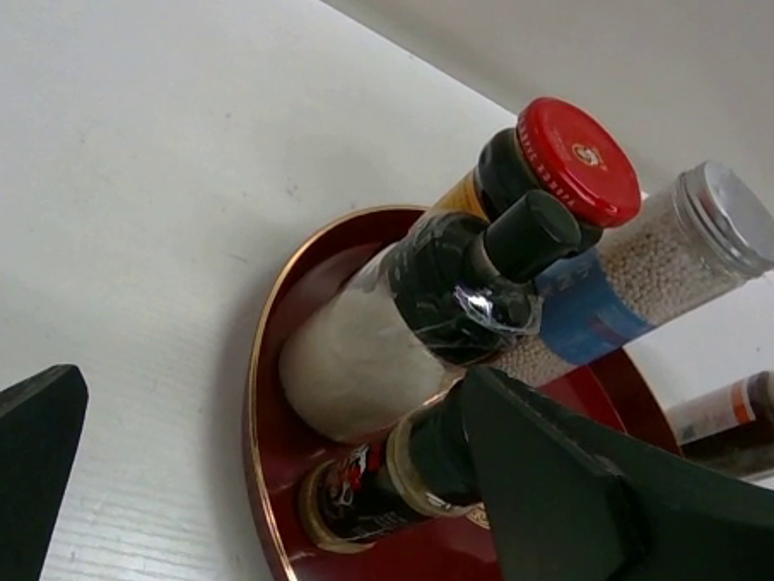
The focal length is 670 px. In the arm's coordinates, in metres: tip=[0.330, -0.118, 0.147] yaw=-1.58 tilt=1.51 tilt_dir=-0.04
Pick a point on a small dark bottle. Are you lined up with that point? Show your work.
Small dark bottle: pixel (398, 486)
Going straight down, the gripper lands at: (93, 535)
Error right in the image ~ 0.084 m
Error up in the image ~ 0.011 m
Image right, in the arm's axes = (cos(yaw), sin(yaw)) = (cos(-1.58), sin(-1.58)) = (-0.009, -1.000)
Image up, in the arm's axes = (-sin(yaw), cos(yaw)) = (1.000, -0.009)
Move = error right * image right + error up * image up = 0.084 * (-0.009, -1.000) + 0.011 * (1.000, -0.009) = (0.010, -0.084) m
Goal = tip + move = (0.330, -0.118) + (0.010, -0.084) = (0.340, -0.202) m
Distance to move = sqrt(0.010**2 + (-0.084)**2) = 0.085 m
Lined up (within 0.02 m)? 0.085 >= 0.02, so no
